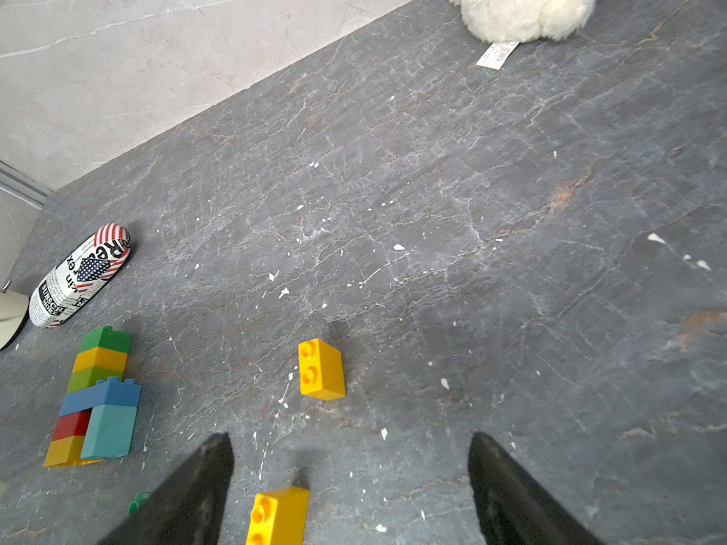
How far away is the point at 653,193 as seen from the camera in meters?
0.206

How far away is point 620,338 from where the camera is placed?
181mm

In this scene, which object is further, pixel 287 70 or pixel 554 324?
pixel 287 70

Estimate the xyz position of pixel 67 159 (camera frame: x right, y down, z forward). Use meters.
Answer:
(-0.580, -0.207, 0.579)

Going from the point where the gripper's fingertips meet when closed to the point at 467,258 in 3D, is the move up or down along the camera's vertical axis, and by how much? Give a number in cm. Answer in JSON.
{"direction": "up", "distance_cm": 6.1}

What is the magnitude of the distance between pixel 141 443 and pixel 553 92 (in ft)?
1.517

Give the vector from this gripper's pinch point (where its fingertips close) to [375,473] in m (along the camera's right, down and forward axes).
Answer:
(0.010, 0.070, 0.100)

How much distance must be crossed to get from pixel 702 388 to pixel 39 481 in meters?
0.533

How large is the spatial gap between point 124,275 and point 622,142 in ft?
1.736

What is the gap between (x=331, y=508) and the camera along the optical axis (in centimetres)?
19.6

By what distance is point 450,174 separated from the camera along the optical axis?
0.883ft

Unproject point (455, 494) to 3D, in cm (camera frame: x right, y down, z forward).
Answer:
(5.3, 11.9, 17.7)

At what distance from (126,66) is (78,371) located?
428 millimetres

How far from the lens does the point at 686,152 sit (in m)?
0.209

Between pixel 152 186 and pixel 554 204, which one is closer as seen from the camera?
pixel 554 204

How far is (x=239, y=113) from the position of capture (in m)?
0.450

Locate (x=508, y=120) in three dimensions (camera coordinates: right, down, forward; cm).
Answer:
(12.6, -12.4, 27.1)

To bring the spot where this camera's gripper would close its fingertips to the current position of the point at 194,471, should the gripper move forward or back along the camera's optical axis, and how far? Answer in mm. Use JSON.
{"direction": "back", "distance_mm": 20}

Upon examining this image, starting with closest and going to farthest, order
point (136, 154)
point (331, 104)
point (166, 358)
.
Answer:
point (166, 358) → point (331, 104) → point (136, 154)

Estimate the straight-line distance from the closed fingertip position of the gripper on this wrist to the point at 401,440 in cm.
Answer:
11.8

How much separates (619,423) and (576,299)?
0.066 meters

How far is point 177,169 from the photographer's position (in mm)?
448

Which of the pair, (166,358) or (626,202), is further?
(166,358)

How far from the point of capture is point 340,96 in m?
0.374

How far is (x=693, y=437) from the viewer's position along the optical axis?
0.155 metres

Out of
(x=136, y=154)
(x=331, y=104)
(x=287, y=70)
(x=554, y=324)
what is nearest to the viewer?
(x=554, y=324)
